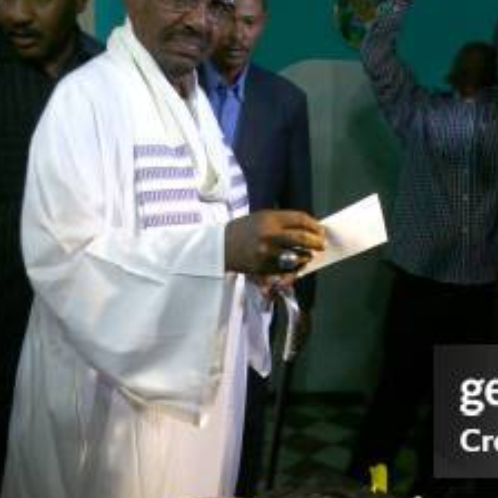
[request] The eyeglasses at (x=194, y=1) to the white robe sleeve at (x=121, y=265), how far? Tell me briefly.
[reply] ~15.0 inches
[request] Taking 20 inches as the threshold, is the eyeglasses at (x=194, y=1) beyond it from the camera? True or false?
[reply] true
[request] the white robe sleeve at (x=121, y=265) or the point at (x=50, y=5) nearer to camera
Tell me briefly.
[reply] The white robe sleeve at (x=121, y=265), it seems.
